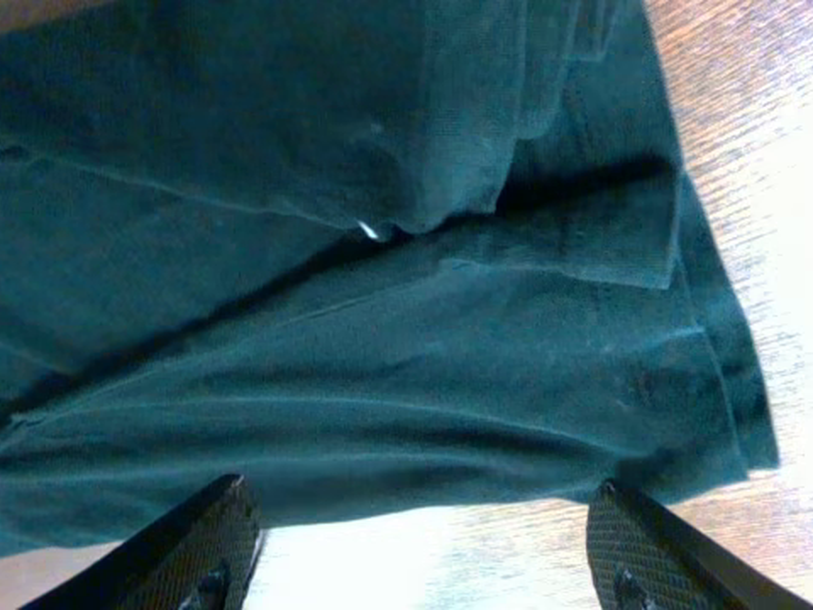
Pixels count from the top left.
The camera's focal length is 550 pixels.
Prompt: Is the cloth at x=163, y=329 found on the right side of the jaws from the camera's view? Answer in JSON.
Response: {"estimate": false}

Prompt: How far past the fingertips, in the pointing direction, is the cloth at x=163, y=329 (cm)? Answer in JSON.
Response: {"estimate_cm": 12.9}

